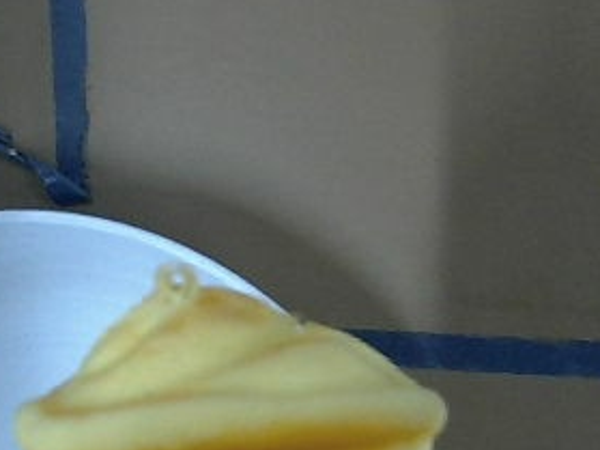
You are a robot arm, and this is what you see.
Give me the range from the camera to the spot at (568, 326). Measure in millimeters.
261 millimeters
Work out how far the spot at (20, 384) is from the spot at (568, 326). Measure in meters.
0.152 meters
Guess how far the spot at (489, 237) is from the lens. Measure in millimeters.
260 millimeters
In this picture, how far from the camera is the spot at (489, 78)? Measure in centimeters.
25.3 centimeters
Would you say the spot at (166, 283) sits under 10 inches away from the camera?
yes
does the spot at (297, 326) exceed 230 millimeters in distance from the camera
no
